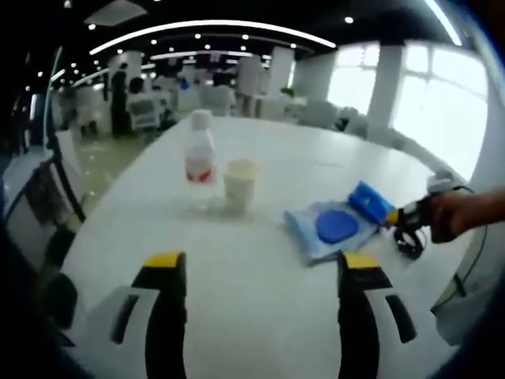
Does a push to the left in the image carry the paper cup located at x=241, y=174 toward or away from the blue disc located at x=335, y=225? Away from.
Which half, top or bottom, does the blue disc located at x=335, y=225 occupy after the frame is given a three-quarter turn clockwise? Top.
